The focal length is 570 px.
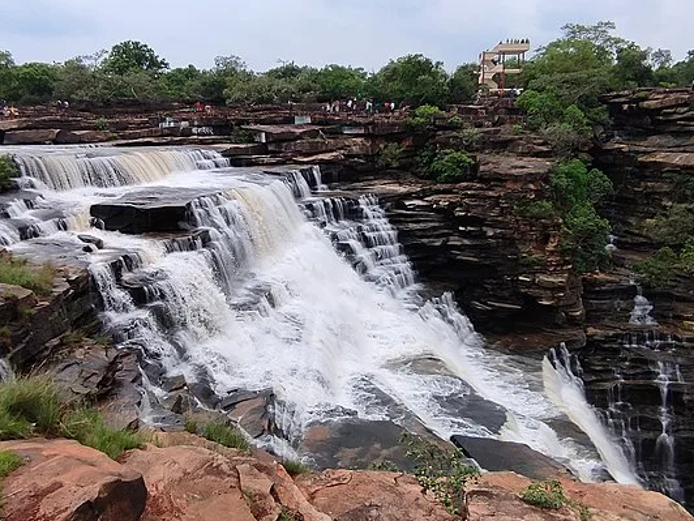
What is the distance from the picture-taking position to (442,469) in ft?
17.1

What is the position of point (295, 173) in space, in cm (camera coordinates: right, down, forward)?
(-143, -245, 1599)

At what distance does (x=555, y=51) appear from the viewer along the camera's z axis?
3324cm

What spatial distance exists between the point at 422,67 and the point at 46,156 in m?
19.6

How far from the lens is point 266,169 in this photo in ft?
55.1

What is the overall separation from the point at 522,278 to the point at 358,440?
28.0 ft

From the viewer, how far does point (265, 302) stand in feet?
33.5

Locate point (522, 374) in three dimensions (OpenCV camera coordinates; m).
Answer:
(3.70, 2.38, 11.85)

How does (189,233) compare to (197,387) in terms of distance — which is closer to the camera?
(197,387)

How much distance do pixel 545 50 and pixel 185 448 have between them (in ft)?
126

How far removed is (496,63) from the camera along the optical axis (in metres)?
42.0

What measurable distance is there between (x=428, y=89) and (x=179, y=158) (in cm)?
1528

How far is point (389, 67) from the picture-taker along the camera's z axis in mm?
30658

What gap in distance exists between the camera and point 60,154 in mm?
14798

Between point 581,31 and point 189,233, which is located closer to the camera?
point 189,233

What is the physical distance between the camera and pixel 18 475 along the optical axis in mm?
3083

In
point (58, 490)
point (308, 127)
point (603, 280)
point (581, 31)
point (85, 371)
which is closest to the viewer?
point (58, 490)

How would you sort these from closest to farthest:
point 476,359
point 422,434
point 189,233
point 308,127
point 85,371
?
point 85,371, point 422,434, point 189,233, point 476,359, point 308,127

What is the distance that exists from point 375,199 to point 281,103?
51.6 feet

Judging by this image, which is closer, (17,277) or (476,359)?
(17,277)

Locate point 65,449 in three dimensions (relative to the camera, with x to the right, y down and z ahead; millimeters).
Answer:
(-1737, 1171, 3524)

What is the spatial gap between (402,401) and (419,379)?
1008 mm

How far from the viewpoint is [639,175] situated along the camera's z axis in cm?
1896
